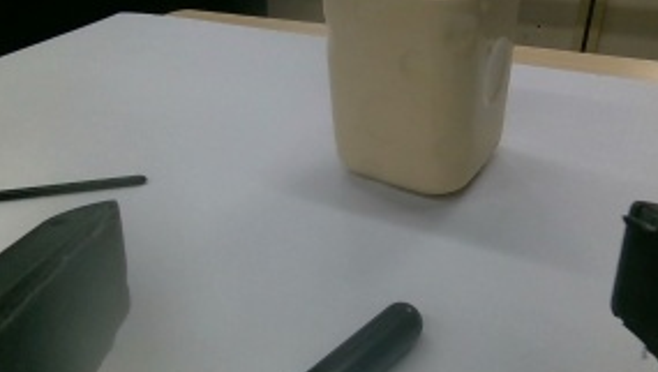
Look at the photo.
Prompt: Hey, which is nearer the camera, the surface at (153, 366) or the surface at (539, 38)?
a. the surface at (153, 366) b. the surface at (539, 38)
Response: a.

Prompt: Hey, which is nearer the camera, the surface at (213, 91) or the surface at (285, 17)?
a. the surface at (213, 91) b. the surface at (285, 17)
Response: a.

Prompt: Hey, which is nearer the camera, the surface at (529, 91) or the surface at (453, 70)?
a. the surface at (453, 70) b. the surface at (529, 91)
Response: a.

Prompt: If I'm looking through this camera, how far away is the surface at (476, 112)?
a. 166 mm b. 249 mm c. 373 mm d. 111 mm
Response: b.

